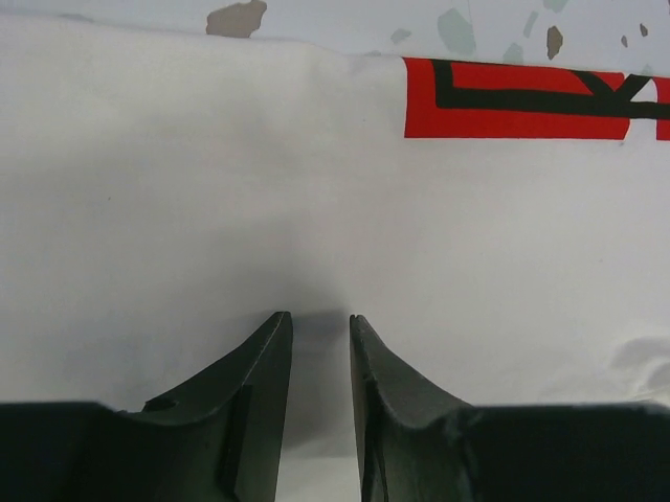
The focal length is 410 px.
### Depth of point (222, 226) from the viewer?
About 14.1 cm

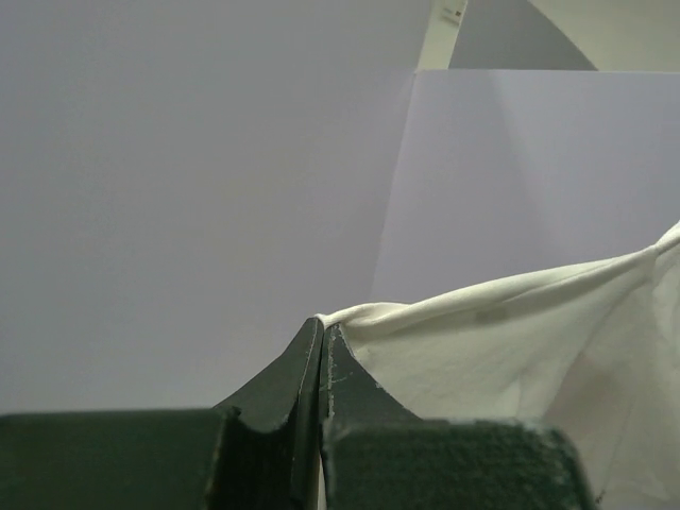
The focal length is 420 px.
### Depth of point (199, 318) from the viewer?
About 76.2 cm

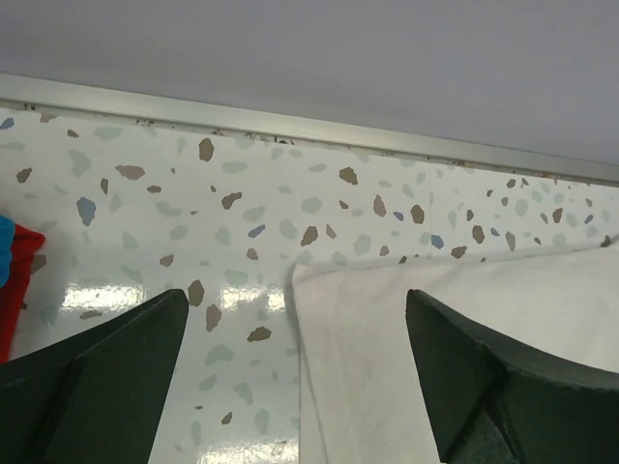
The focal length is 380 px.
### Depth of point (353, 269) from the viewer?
About 33.7 cm

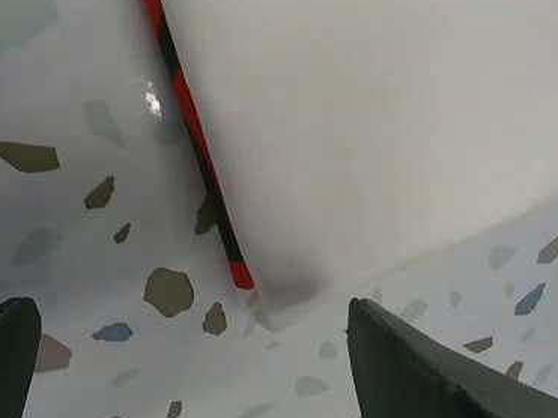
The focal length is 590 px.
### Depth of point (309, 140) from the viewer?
About 15.9 cm

